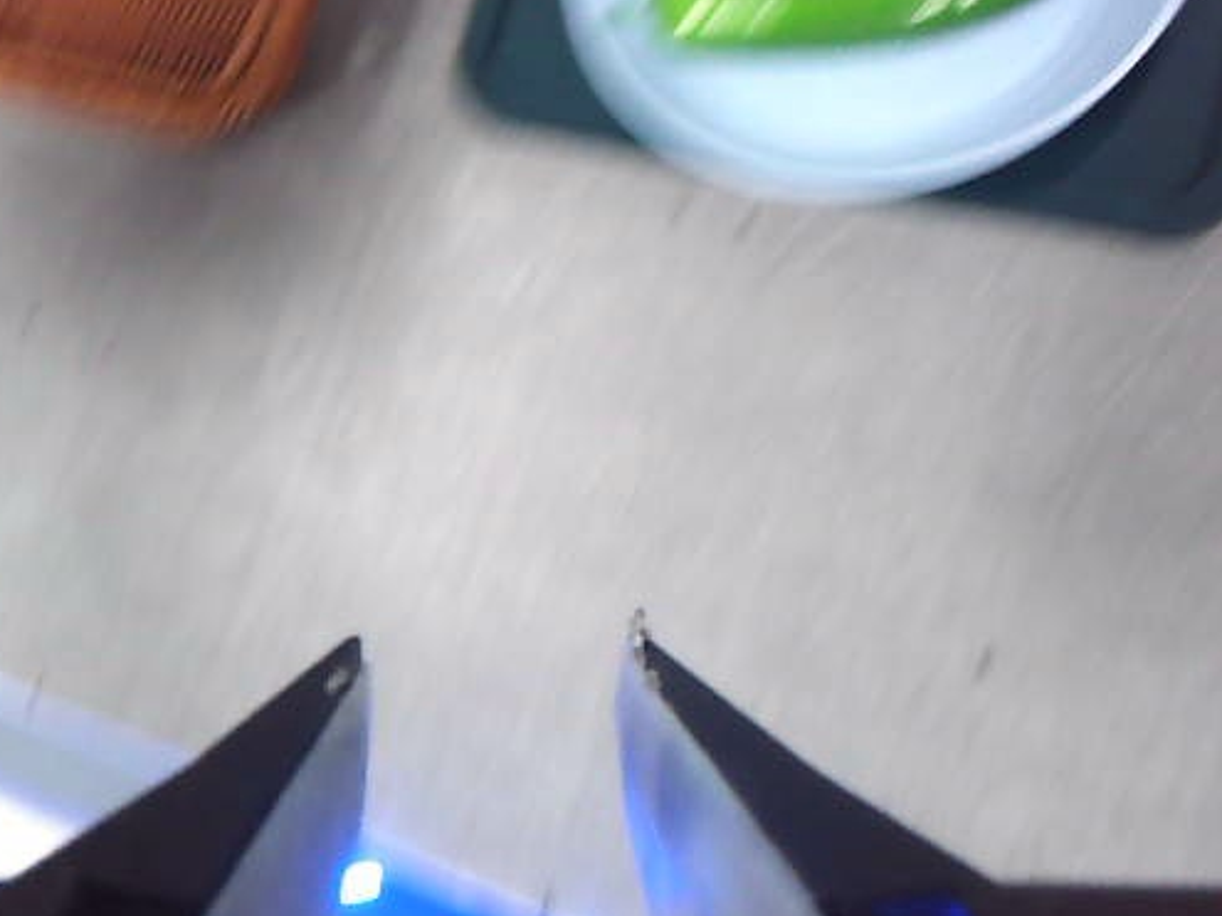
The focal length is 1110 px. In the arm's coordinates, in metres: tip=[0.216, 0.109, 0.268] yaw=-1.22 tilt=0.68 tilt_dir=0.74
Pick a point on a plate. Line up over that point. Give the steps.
Plate: pixel (924, 114)
Spot straight below the gripper: (719, 732)
Error right in the picture ≈ 0.076 m
Error up in the picture ≈ 0.199 m
Picture right, in the arm's axes = (cos(yaw), sin(yaw)) = (cos(-1.22), sin(-1.22)) = (0.344, -0.939)
Picture up, in the arm's axes = (-sin(yaw), cos(yaw)) = (0.939, 0.344)
Move = error right × picture right + error up × picture up = 0.076 × (0.344, -0.939) + 0.199 × (0.939, 0.344) = (0.213, -0.003) m
New position = tip + move = (0.216, 0.109) + (0.213, -0.003) = (0.429, 0.106) m
Distance to move = √(0.213² + (-0.003)²) = 0.213 m
Already lined up (within 0.02 m)? 0.213 ≥ 0.02, so no
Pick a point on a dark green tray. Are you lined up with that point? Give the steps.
Dark green tray: pixel (1159, 159)
Spot straight below the gripper: (719, 732)
Error right in the picture ≈ 0.144 m
Error up in the picture ≈ 0.175 m
Picture right, in the arm's axes = (cos(yaw), sin(yaw)) = (cos(-1.22), sin(-1.22)) = (0.344, -0.939)
Picture up, in the arm's axes = (-sin(yaw), cos(yaw)) = (0.939, 0.344)
Move = error right × picture right + error up × picture up = 0.144 × (0.344, -0.939) + 0.175 × (0.939, 0.344) = (0.214, -0.075) m
New position = tip + move = (0.216, 0.109) + (0.214, -0.075) = (0.430, 0.034) m
Distance to move = √(0.214² + (-0.075)²) = 0.227 m
Lined up (within 0.02 m)? 0.227 ≥ 0.02, so no
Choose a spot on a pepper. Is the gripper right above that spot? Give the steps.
Pepper: pixel (714, 8)
Spot straight below the gripper: (719, 732)
Error right in the picture ≈ 0.011 m
Error up in the picture ≈ 0.232 m
Picture right, in the arm's axes = (cos(yaw), sin(yaw)) = (cos(-1.22), sin(-1.22)) = (0.344, -0.939)
Picture up, in the arm's axes = (-sin(yaw), cos(yaw)) = (0.939, 0.344)
Move = error right × picture right + error up × picture up = 0.011 × (0.344, -0.939) + 0.232 × (0.939, 0.344) = (0.222, 0.069) m
New position = tip + move = (0.216, 0.109) + (0.222, 0.069) = (0.438, 0.178) m
Distance to move = √(0.222² + 0.069²) = 0.232 m
Lined up (within 0.02 m)? 0.232 ≥ 0.02, so no
